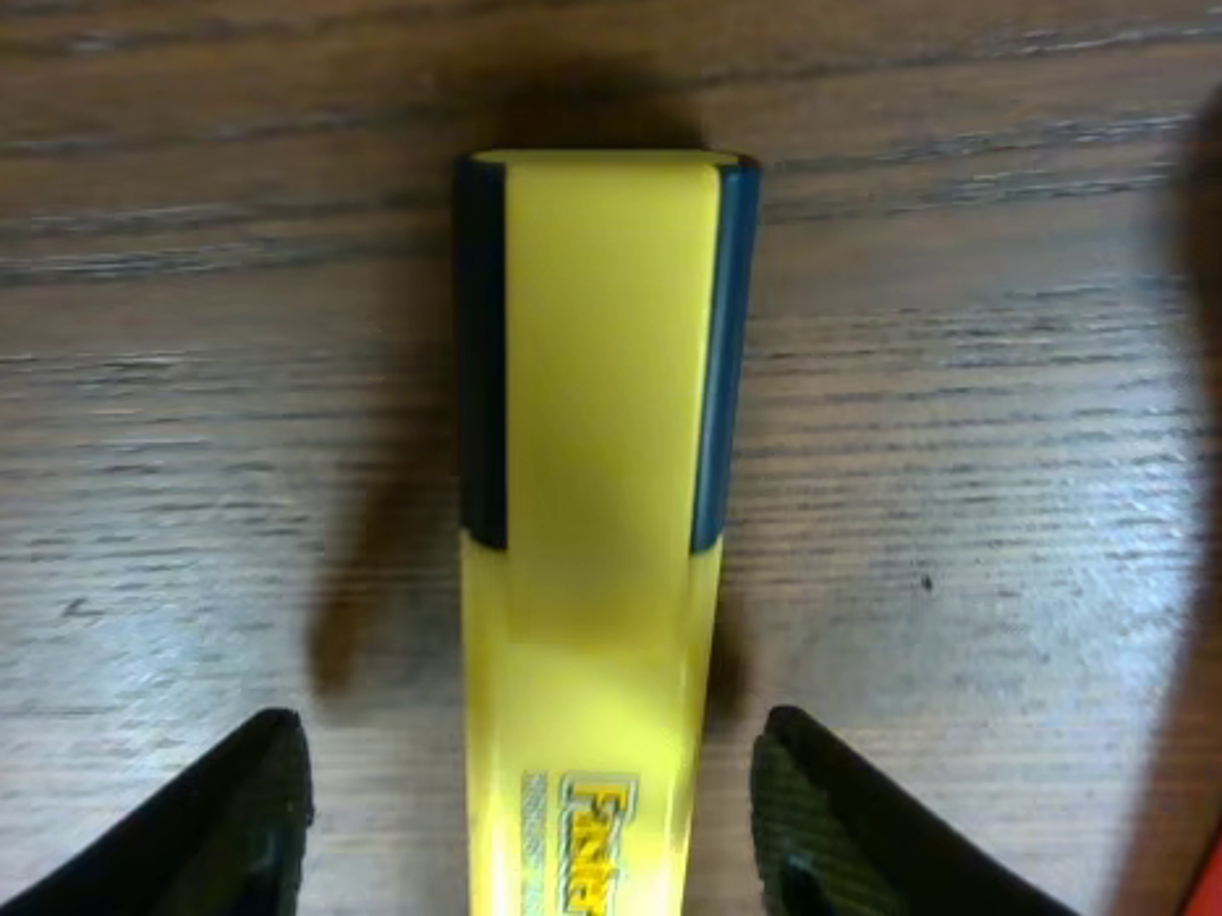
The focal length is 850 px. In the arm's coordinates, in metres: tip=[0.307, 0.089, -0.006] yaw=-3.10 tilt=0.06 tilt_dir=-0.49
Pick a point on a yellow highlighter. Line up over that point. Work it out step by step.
Yellow highlighter: pixel (597, 472)
Where the gripper would land: (527, 748)
Offset right in the image ≈ 0.007 m
Offset up in the image ≈ 0.039 m
Image right, in the arm's axes = (cos(yaw), sin(yaw)) = (cos(-3.10), sin(-3.10)) = (-0.999, -0.042)
Image up, in the arm's axes = (-sin(yaw), cos(yaw)) = (0.042, -0.999)
Move = offset right * image right + offset up * image up = 0.007 * (-0.999, -0.042) + 0.039 * (0.042, -0.999) = (-0.005, -0.039) m
New position = tip + move = (0.307, 0.089) + (-0.005, -0.039) = (0.302, 0.050) m
Length of the move = sqrt((-0.005)^2 + (-0.039)^2) = 0.039 m
Lined up before moving (within 0.02 m)? 0.039 >= 0.02, so no
